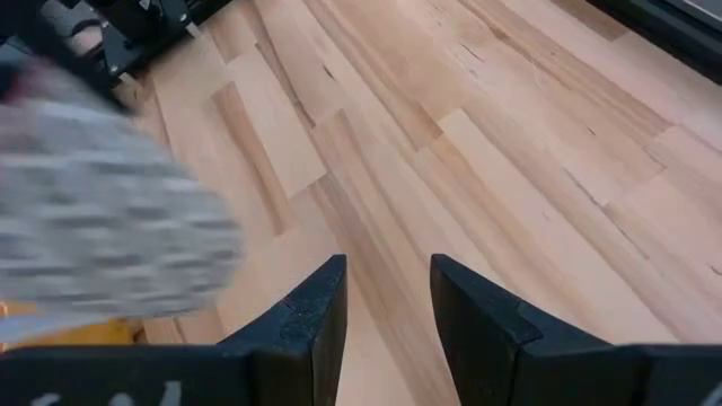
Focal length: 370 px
How far does the camera sit from point (291, 86)? Give it in centimetres. No need to be exact. -> 37
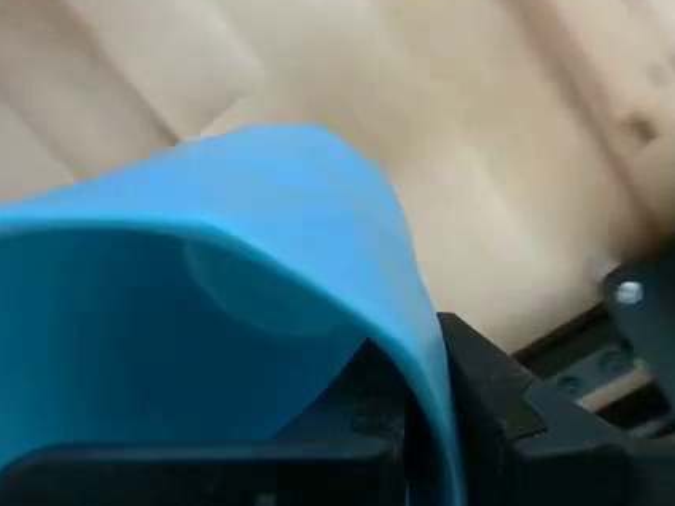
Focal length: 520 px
How far does the camera sit from point (16, 158)? Give it in centimetres. No need to be exact. -> 22
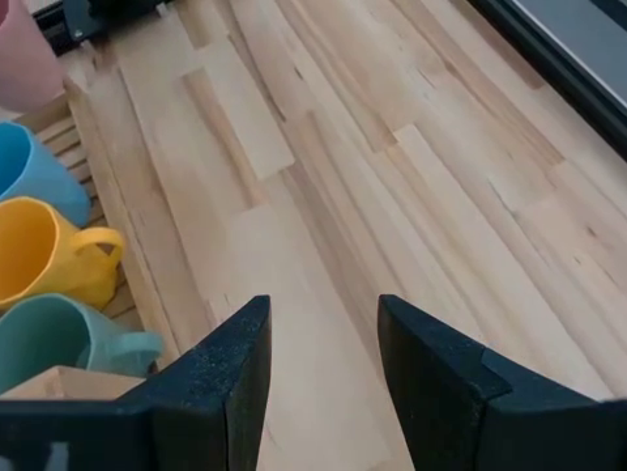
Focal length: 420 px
How far does the camera sit from point (391, 276)? Give it in centimetres. No need to be exact. -> 37
